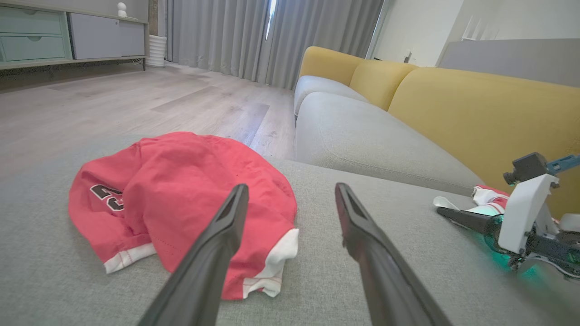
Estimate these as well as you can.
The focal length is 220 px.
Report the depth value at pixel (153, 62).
2.619 m
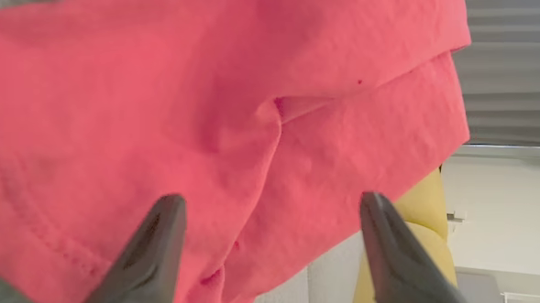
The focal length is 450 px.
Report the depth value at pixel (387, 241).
0.088 m
